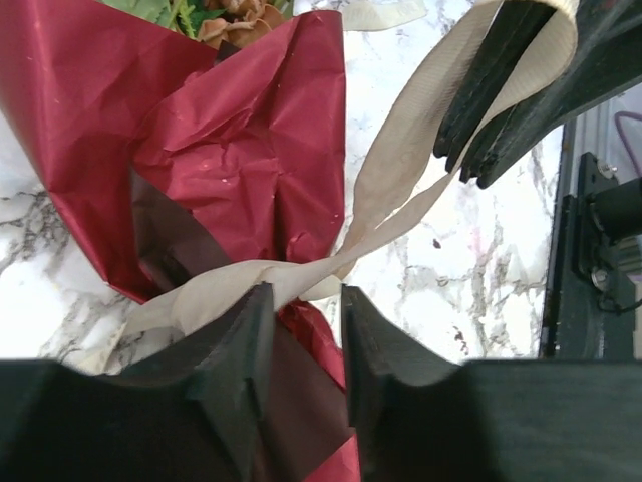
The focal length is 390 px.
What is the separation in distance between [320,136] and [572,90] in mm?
159

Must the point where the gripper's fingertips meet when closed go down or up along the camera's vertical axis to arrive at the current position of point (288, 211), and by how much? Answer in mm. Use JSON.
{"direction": "up", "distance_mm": 39}

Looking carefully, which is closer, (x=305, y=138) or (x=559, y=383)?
(x=559, y=383)

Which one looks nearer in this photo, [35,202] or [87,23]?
[87,23]

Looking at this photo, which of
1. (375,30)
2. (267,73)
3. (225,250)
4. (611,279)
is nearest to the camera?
(225,250)

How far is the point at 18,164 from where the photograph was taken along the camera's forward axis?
0.684ft

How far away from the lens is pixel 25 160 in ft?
0.691

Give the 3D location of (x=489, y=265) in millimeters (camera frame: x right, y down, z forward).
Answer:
(154, 18, 366)

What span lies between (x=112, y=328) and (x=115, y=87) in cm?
12.1

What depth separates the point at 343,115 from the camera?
0.812ft

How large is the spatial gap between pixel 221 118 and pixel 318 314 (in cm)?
11.6

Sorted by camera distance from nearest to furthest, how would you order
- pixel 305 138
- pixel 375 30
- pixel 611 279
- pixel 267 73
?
pixel 267 73, pixel 305 138, pixel 375 30, pixel 611 279

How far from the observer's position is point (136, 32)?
7.24 inches

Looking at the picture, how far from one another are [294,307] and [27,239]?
142 mm

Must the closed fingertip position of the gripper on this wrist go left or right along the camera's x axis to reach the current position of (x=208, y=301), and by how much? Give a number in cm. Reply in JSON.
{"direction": "left", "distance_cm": 4.6}

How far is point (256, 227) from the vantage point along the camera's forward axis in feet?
0.654

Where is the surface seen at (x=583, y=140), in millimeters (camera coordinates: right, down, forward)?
(360, -147, 541)

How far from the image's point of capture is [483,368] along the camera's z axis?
0.033 metres

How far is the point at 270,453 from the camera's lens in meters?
0.181

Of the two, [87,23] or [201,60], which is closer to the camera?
[87,23]

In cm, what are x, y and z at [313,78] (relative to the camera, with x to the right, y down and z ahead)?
(-0.7, -10.2, 23.9)

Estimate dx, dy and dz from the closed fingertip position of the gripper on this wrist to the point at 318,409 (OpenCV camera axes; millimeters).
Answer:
(4, 53, 22)

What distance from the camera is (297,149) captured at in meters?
0.239

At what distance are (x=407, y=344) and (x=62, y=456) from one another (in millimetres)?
70

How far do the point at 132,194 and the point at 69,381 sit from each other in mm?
153

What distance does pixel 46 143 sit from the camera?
164 millimetres

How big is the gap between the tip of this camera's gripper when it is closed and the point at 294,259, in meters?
0.069
